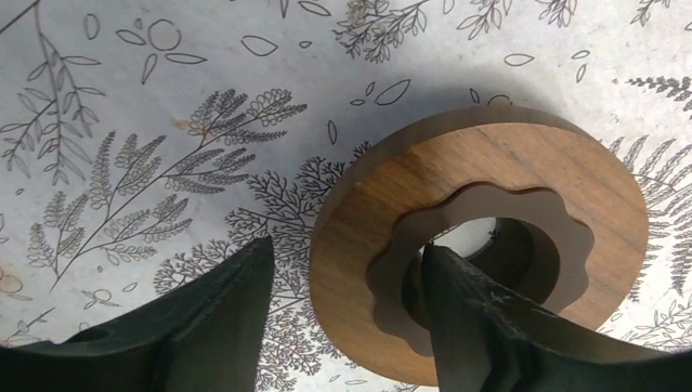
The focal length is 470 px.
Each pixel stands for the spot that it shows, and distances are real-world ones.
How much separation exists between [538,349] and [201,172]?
0.359ft

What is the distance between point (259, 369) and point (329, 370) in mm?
29

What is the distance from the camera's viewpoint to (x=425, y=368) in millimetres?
157

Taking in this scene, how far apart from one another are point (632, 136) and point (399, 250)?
8.5cm

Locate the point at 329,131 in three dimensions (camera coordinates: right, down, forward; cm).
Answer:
(-0.5, -1.9, 13.8)

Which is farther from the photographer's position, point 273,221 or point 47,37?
point 273,221

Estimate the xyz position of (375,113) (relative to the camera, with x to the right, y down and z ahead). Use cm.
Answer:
(0.9, -2.4, 13.6)

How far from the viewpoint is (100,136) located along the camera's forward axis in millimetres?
135

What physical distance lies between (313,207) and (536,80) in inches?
3.05

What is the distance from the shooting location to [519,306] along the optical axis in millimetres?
92

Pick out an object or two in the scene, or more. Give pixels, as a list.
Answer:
- dark wooden ring (500, 160)

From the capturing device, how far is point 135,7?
117mm

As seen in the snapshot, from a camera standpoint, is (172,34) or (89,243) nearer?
(172,34)

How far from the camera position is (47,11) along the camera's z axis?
116 millimetres

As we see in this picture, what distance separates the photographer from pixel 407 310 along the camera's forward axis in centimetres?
14.1

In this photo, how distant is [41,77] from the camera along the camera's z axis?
12.5 cm

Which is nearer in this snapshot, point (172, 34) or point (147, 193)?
point (172, 34)

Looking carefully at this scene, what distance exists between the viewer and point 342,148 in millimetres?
141
